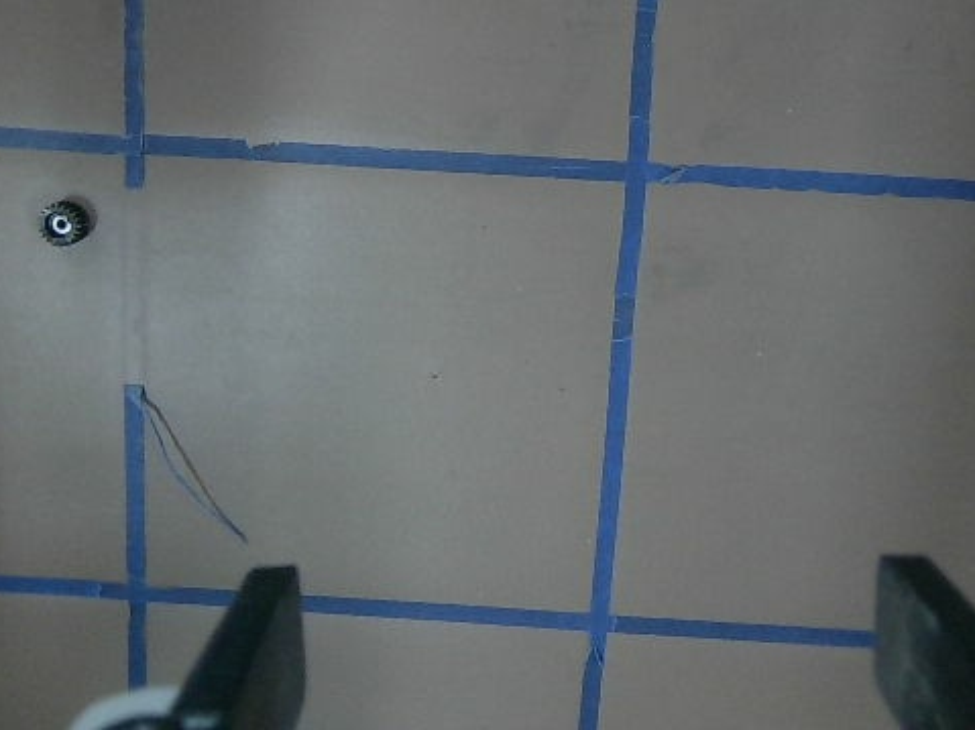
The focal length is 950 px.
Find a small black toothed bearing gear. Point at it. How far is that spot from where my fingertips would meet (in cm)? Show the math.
Where the fingertips would meet: pixel (582, 582), depth: about 16.0 cm
Small black toothed bearing gear: pixel (68, 222), depth: about 46.3 cm
Forward = object depth - fingertip depth = 46.3 - 16.0 = 30.3 cm
Right of the fingertips: about -23.0 cm
Down from the fingertips: about -6.7 cm
Total distance = sqrt(forward^2 + right^2 + down^2) = sqrt(30.3^2 + (-23.0)^2 + (-6.7)^2) = 38.6 cm
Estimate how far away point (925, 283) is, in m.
0.467
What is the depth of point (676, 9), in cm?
44.7
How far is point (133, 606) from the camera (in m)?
0.504
